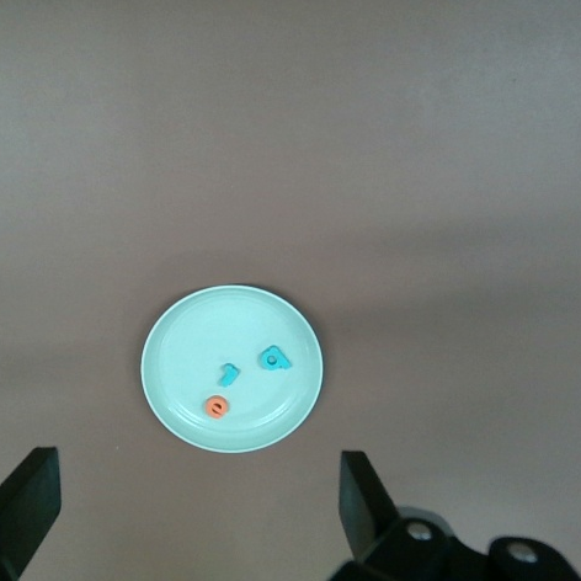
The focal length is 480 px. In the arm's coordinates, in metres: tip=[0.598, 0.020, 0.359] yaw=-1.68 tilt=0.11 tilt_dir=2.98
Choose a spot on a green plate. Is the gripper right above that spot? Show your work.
Green plate: pixel (184, 358)
Where the gripper would land: (224, 269)
Gap right in the image ≈ -0.046 m
Gap up in the image ≈ -0.102 m
Image right, in the arm's axes = (cos(yaw), sin(yaw)) = (cos(-1.68), sin(-1.68)) = (-0.109, -0.994)
Image up, in the arm's axes = (-sin(yaw), cos(yaw)) = (0.994, -0.109)
Move = gap right · image right + gap up · image up = -0.046 · (-0.109, -0.994) + (-0.102) · (0.994, -0.109) = (-0.096, 0.057) m
Target = tip + move = (0.598, 0.020) + (-0.096, 0.057) = (0.502, 0.077) m
Length of the move = √((-0.096)² + 0.057²) = 0.112 m
Lined up (within 0.02 m)? 0.112 ≥ 0.02, so no
